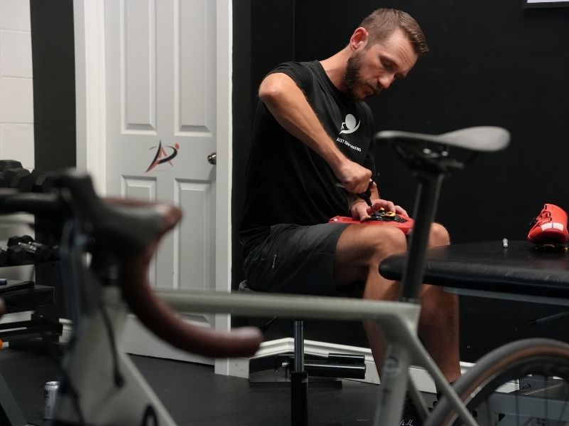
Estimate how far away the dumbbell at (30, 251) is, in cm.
409.8
